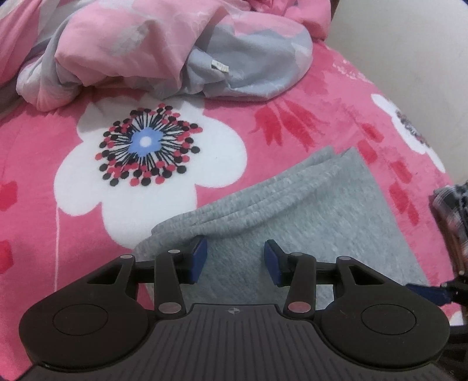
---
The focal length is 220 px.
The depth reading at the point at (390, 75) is 910 millimeters.
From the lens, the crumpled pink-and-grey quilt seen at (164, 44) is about 190 millimeters away.
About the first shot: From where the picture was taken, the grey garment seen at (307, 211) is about 167 millimeters away.
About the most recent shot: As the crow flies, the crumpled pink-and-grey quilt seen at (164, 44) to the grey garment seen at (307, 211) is 226 millimeters.
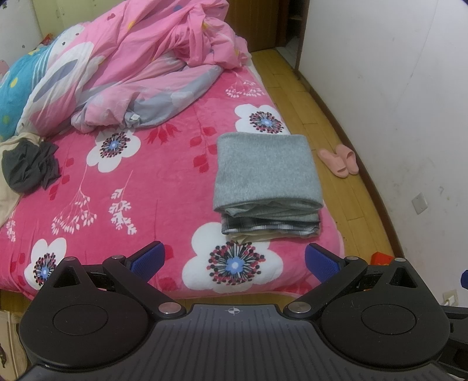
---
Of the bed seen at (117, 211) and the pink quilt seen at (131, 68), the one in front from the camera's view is the bed.
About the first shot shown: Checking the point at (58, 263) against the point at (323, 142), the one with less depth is the point at (58, 263).
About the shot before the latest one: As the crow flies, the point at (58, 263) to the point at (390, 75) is 1538 millimeters.
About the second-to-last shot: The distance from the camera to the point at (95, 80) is 219 millimeters.
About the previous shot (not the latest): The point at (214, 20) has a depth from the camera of 226 millimeters.
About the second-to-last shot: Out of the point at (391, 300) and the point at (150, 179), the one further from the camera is the point at (150, 179).
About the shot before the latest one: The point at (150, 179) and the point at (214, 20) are 229 millimeters apart.
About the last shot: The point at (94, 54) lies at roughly 596 millimeters from the camera.
